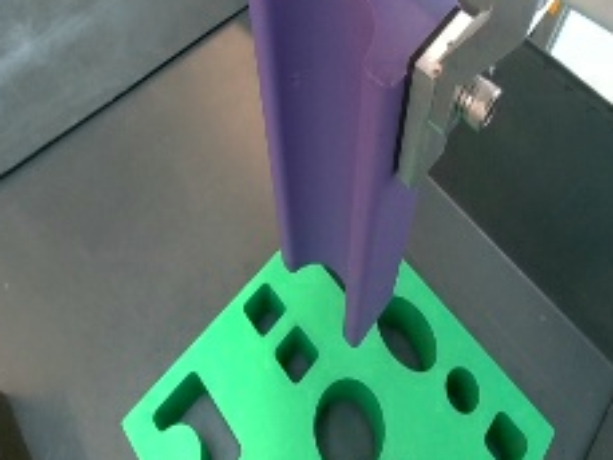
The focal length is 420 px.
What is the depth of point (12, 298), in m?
0.386
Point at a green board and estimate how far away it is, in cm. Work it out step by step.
Position in the image: (445, 423)
Endpoints: (153, 386), (515, 386)
Size in pixels = 515 - 153 = 362 px
Physical size: about 27.6 cm
Distance from the camera = focal length * physical size / size in pixels = 420 * 27.6 / 362 = 32.0 cm
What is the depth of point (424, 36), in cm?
11.1
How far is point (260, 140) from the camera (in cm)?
48.0
